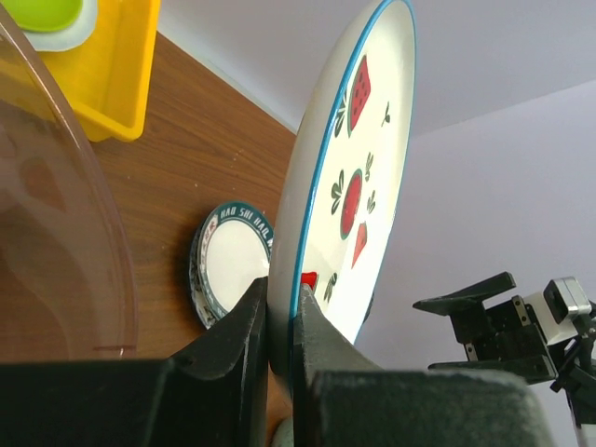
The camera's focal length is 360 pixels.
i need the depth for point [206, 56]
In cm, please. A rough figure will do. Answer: Roughly 62 centimeters.
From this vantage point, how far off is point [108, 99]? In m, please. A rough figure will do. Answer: Roughly 0.42 meters.
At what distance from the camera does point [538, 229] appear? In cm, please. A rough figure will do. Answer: Roughly 80 centimeters.
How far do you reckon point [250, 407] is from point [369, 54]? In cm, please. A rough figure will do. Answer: Roughly 15 centimeters.
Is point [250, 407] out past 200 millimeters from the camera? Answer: No.
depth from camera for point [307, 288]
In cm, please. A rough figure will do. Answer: Roughly 13 centimeters.
